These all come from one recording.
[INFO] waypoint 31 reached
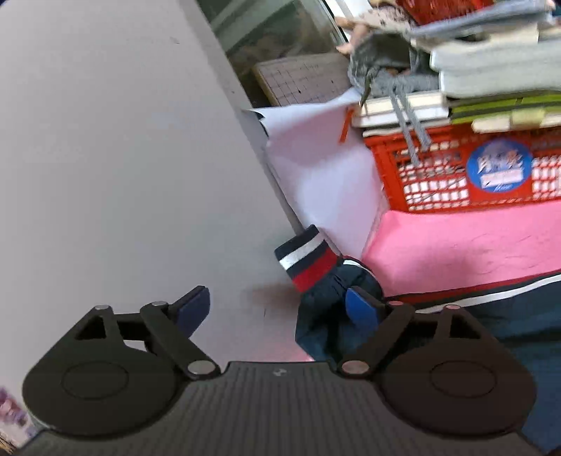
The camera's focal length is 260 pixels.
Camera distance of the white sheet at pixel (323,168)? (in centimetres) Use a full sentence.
The distance from the camera to the white sheet at pixel (323,168) is 27.2 centimeters.
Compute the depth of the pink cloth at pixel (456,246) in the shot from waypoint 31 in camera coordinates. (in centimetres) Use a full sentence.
The estimated depth of the pink cloth at pixel (456,246) in the shot from waypoint 31 from the camera is 25.5 centimeters.
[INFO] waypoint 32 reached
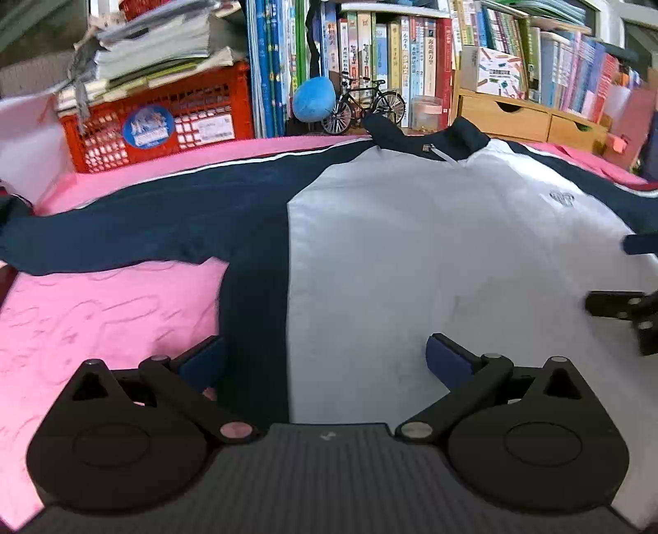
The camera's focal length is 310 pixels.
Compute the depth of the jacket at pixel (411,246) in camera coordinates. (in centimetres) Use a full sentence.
The distance from the camera to the jacket at pixel (411,246) comes out to 19.2 centimeters.
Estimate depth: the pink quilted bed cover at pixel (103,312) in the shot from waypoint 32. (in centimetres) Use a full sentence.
The pink quilted bed cover at pixel (103,312) in the shot from waypoint 32 lies at roughly 17.2 centimeters from the camera.
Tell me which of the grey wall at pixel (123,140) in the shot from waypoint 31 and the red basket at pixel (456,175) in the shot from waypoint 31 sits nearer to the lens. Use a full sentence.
Measured from the camera, the closer of the grey wall at pixel (123,140) in the shot from waypoint 31 and the red basket at pixel (456,175) in the shot from waypoint 31 is the grey wall.
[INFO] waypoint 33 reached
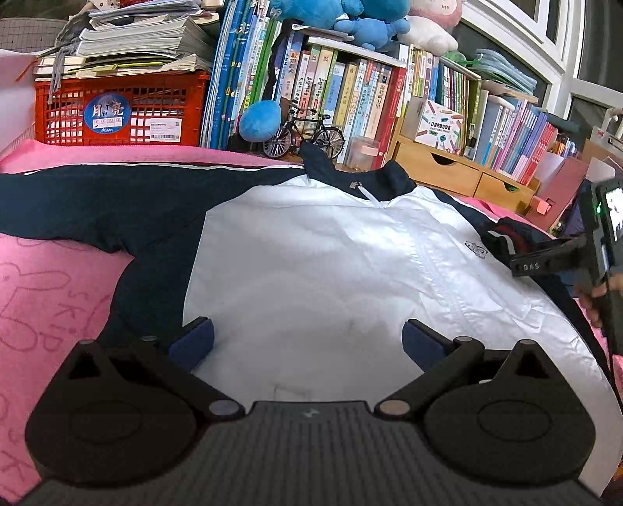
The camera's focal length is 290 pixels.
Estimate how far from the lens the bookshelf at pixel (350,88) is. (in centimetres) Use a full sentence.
The z-distance from the camera to the bookshelf at pixel (350,88) is 49.0 centimeters.
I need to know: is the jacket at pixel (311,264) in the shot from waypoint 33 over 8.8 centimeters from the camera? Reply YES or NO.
YES.
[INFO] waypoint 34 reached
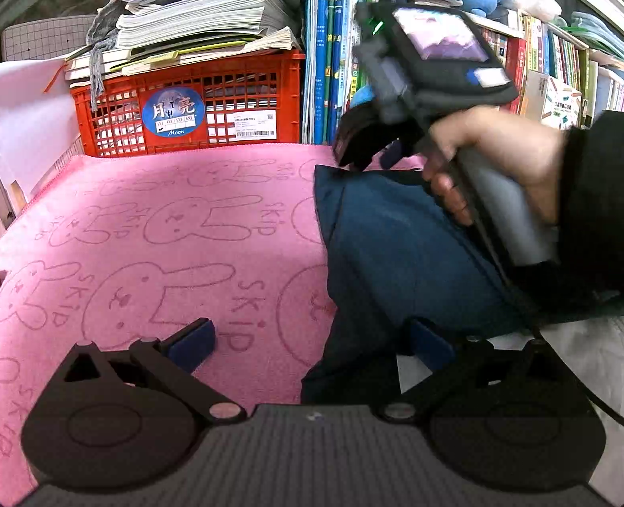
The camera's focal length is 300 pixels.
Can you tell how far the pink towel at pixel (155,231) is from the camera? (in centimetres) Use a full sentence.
The photo places the pink towel at pixel (155,231) at a depth of 22.1 centimeters.
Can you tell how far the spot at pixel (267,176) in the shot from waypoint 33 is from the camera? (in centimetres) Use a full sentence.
Along the camera's viewing axis, the spot at pixel (267,176) in the shot from waypoint 33 is 34.3 centimeters out.
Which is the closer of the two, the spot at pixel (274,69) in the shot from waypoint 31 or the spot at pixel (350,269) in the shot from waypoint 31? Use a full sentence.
Comparing the spot at pixel (274,69) in the shot from waypoint 31 and the spot at pixel (350,269) in the shot from waypoint 31, the smaller distance from the camera belongs to the spot at pixel (350,269) in the shot from waypoint 31.
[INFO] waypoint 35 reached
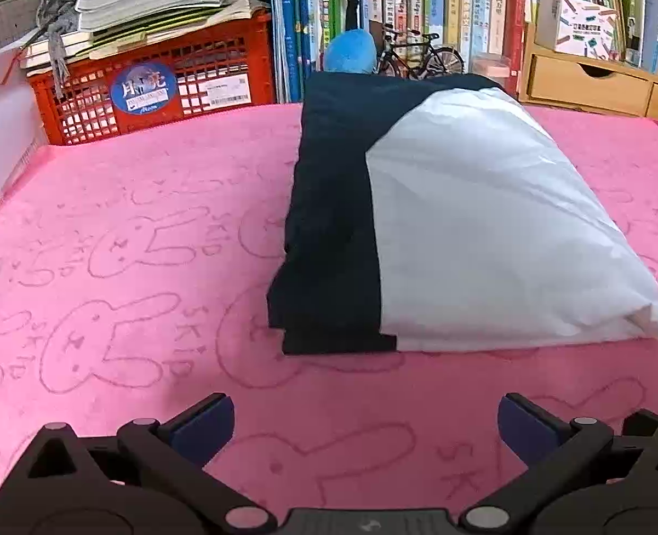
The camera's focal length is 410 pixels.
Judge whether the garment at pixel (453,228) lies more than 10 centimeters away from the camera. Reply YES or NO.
YES.
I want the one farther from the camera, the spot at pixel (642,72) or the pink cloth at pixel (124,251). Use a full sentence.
Given the spot at pixel (642,72) and the pink cloth at pixel (124,251), the farther one from the lens is the spot at pixel (642,72).
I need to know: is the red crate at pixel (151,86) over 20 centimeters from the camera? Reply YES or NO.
YES.
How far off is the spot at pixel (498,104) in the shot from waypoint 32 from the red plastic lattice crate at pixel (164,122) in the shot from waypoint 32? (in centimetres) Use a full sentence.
From the red plastic lattice crate at pixel (164,122) in the shot from waypoint 32 to the spot at pixel (498,104) in the shot from waypoint 32 it is 59.5 centimeters.
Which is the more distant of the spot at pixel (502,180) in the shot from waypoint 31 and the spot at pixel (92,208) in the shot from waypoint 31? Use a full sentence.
Checking the spot at pixel (502,180) in the shot from waypoint 31 against the spot at pixel (92,208) in the shot from waypoint 31, the farther from the camera turns out to be the spot at pixel (502,180) in the shot from waypoint 31.
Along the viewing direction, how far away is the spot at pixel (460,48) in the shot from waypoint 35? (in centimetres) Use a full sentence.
In camera coordinates, the spot at pixel (460,48) in the shot from waypoint 35 has a depth of 51.3 centimeters.
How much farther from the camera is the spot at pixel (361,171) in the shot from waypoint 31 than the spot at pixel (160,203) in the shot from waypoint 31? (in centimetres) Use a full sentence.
From the viewpoint, the spot at pixel (361,171) in the shot from waypoint 31 is farther than the spot at pixel (160,203) in the shot from waypoint 31 by approximately 17.8 centimeters.
